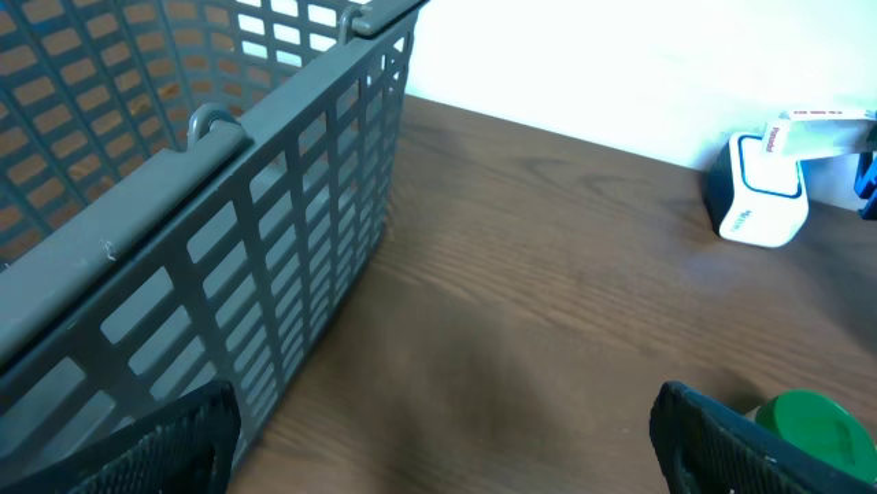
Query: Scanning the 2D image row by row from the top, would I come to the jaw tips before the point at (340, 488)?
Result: yes
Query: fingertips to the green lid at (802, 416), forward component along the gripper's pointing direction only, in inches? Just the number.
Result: 6.0
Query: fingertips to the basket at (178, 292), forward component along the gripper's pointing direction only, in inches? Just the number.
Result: 2.4
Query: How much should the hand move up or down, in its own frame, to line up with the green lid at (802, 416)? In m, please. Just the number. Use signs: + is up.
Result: -0.168
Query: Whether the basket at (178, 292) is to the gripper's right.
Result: no
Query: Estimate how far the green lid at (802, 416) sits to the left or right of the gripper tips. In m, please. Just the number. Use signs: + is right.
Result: 0.251
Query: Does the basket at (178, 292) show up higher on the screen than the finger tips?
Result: yes
